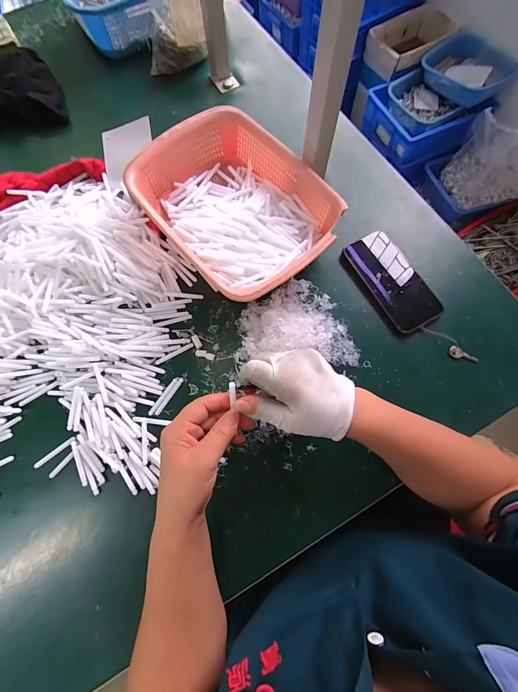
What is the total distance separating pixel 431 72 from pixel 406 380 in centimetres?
123.8

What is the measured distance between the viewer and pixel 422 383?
1.319 ft

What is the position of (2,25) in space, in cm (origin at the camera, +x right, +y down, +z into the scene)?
(-51.8, -64.5, 59.5)

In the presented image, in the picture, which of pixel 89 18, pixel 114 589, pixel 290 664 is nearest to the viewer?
pixel 290 664

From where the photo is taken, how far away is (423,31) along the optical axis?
1107 millimetres

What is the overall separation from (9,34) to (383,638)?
1.080 m

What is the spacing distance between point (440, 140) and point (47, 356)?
1348mm

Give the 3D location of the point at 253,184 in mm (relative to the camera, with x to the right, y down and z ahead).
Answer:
(-9, -261, 478)

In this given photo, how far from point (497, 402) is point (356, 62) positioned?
4.676ft

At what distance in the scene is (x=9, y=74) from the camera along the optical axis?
547 millimetres

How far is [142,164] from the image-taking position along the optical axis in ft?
1.423

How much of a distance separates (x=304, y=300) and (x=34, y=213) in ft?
1.487

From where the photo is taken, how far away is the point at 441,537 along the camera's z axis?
30.7 cm

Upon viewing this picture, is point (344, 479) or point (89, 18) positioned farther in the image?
point (89, 18)

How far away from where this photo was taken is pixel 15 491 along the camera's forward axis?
383mm

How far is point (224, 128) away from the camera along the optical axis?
1.527ft

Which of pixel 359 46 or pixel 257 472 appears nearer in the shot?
pixel 257 472

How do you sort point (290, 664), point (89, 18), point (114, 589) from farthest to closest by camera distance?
point (89, 18)
point (114, 589)
point (290, 664)

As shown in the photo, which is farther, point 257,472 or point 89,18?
point 89,18

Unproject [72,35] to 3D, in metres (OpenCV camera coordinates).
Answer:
(-0.396, -0.658, 0.627)

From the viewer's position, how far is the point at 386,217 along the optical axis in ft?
1.650

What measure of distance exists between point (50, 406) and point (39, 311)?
0.449 ft

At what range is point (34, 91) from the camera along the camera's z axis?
525mm
